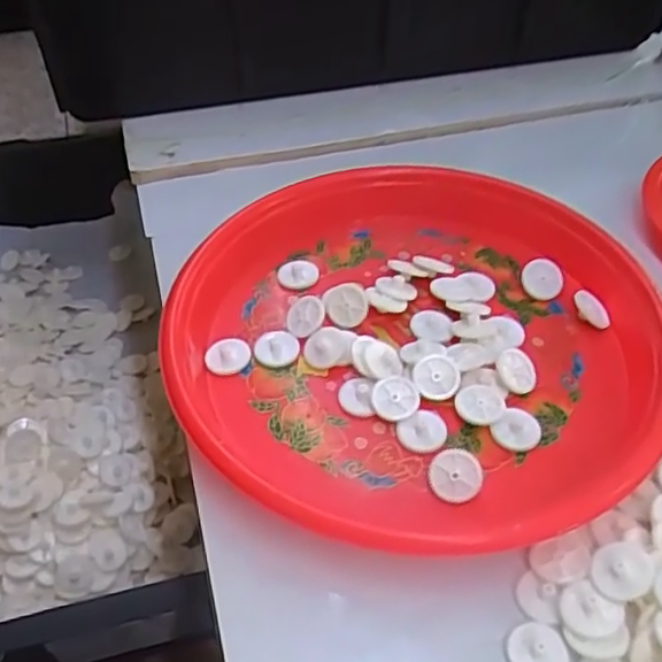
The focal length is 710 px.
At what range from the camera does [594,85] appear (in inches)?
20.69

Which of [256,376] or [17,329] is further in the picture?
[17,329]

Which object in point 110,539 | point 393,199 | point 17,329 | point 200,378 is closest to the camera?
point 200,378

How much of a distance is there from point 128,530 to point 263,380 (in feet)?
0.64

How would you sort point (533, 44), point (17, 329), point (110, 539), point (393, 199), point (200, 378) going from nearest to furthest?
point (200, 378) < point (393, 199) < point (110, 539) < point (533, 44) < point (17, 329)

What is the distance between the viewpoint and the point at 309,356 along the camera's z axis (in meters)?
0.35

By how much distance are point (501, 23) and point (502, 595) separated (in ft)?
1.40

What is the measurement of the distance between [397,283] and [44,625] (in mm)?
252

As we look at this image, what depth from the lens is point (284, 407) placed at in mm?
329

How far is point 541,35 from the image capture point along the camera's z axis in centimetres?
54.0

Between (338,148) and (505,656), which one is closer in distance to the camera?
(505,656)

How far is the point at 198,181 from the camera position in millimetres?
464

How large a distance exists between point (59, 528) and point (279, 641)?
0.837ft

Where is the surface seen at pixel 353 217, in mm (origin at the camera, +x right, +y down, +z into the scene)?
(13, -66, 413)

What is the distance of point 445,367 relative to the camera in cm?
32.9

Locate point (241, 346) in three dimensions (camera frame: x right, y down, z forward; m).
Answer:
(-0.044, 0.008, 0.351)

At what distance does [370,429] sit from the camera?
12.62 inches

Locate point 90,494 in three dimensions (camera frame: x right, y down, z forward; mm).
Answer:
(-164, 111, 481)

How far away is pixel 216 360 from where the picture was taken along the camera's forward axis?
0.35 metres

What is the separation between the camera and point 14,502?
0.46 meters

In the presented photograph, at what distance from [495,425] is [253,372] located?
0.12m

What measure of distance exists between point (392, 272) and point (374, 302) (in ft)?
0.09

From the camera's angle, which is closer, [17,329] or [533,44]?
[533,44]
